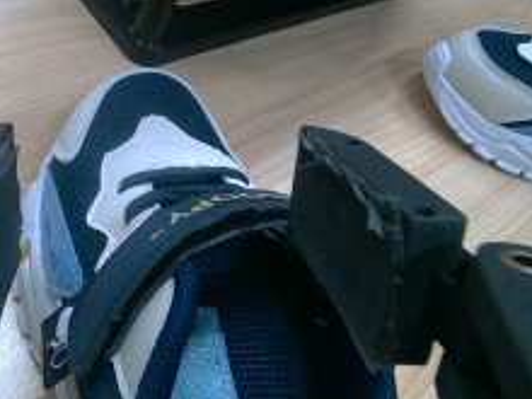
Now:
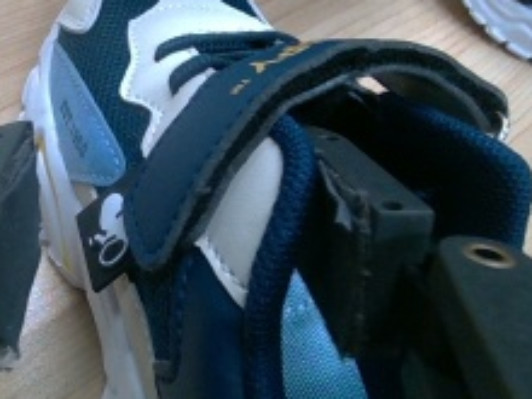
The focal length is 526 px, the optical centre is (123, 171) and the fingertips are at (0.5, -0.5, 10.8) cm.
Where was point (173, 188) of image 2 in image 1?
[100, 313]
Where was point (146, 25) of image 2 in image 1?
[117, 158]
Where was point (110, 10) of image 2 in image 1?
[90, 144]
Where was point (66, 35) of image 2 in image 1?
[56, 162]
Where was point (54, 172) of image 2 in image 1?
[36, 280]
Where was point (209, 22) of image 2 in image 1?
[172, 157]
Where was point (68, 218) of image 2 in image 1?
[40, 321]
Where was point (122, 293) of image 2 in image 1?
[72, 391]
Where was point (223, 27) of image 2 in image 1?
[183, 162]
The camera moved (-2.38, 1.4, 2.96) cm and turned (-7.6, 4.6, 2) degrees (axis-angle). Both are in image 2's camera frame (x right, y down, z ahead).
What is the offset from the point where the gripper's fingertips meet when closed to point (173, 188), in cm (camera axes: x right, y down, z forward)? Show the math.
Same point in image 1: (100, 313)
Lens distortion: small
Without the rotation = (100, 313) rotated by (7.6, -4.6, -2) degrees = (62, 242)
Disparity in x = 62 - 173 = -111 px
Pixels from centre = 62 - 123 = -61 px
Depth = (focal length * move right - pixels from centre * move ahead) / disparity = (526 * (-2.38) - (-61) * 2.96) / (-111) = (-1251.88 - (-180.56)) / (-111) = -1071.32 / (-111) = 9.7 cm
Right of the camera = (x - centre x) * depth / focal length = (173 - 123) * 9.7 / 526 = 0.9 cm
Down from the camera = (y - centre y) * depth / focal length = (188 - 171) * 9.7 / 526 = 0.3 cm
From the fingertips = (right, down, depth) - fingertips = (0.9, 0.3, 9.7) - (0.5, -0.5, 10.8) = (0.4, 0.8, -1.1) cm
Between the fingers? yes
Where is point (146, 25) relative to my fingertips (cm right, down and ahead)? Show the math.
Same point in image 1: (117, 158)
Lens distortion: small
Without the rotation = (117, 158) rotated by (7.6, -4.6, -2) degrees = (73, 88)
Disparity in x = 73 - 146 = -73 px
Pixels from centre = 73 - 123 = -50 px
Depth = (focal length * move right - pixels from centre * move ahead) / disparity = (526 * (-2.38) - (-50) * 2.96) / (-73) = (-1251.88 - (-148)) / (-73) = -1103.88 / (-73) = 15.1 cm
Right of the camera = (x - centre x) * depth / focal length = (146 - 123) * 15.1 / 526 = 0.7 cm
Down from the camera = (y - centre y) * depth / focal length = (25 - 171) * 15.1 / 526 = -4.2 cm
From the fingertips = (right, down, depth) - fingertips = (0.7, -4.2, 15.1) - (0.5, -0.5, 10.8) = (0.2, -3.7, 4.3) cm
Between the fingers? no
